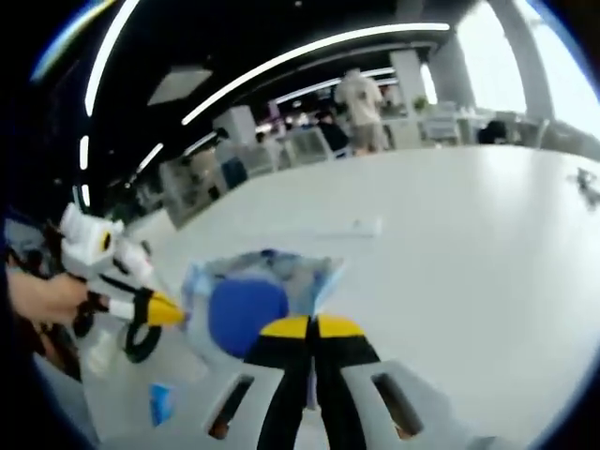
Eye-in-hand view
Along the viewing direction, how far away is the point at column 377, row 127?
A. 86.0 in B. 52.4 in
A
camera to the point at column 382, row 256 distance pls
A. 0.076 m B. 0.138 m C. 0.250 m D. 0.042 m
C
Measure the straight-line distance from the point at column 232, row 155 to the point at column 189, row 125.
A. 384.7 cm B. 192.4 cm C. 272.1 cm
C
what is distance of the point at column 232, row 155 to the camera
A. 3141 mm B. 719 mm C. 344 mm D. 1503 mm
A
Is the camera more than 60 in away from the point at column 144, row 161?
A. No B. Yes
B
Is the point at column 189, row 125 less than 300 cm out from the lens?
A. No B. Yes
A
